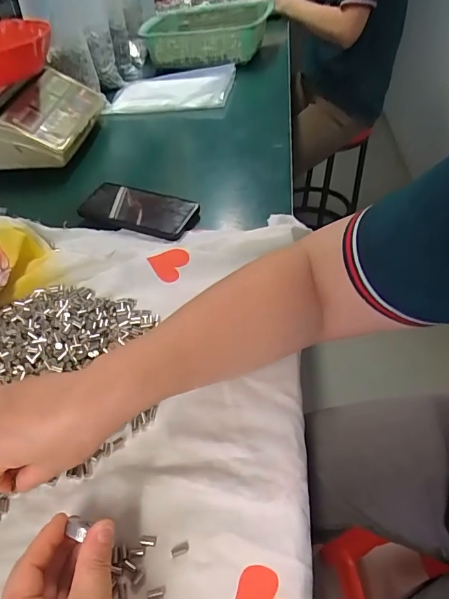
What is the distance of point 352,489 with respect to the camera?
44.3 cm

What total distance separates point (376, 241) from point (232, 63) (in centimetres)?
83.9

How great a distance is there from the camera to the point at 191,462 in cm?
29.6

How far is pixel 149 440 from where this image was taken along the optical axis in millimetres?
309

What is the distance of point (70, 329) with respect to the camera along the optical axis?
385 millimetres

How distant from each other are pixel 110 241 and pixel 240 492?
378 mm

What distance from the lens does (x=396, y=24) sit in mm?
1362

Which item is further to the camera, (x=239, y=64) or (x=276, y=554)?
(x=239, y=64)

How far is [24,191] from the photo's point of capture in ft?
2.365

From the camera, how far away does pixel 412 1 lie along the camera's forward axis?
4.431 ft

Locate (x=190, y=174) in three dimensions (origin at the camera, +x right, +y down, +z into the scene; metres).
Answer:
(-0.061, -0.184, 0.673)

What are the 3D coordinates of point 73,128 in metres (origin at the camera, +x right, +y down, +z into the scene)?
(-0.264, -0.275, 0.711)

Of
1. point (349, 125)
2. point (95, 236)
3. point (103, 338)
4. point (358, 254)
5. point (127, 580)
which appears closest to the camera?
point (127, 580)

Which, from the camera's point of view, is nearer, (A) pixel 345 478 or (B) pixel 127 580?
(B) pixel 127 580

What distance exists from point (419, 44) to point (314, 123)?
412 millimetres

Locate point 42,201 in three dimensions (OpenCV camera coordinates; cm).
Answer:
(-34.5, -17.1, 75.0)

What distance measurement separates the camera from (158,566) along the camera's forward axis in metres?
0.236

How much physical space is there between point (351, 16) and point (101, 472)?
1.245 metres

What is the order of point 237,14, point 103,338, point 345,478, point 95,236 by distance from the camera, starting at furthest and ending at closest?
point 237,14, point 95,236, point 345,478, point 103,338

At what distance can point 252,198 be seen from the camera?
0.610 meters

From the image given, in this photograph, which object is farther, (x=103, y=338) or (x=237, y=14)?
(x=237, y=14)

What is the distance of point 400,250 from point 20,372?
0.332 m

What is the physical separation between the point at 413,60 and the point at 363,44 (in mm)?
203
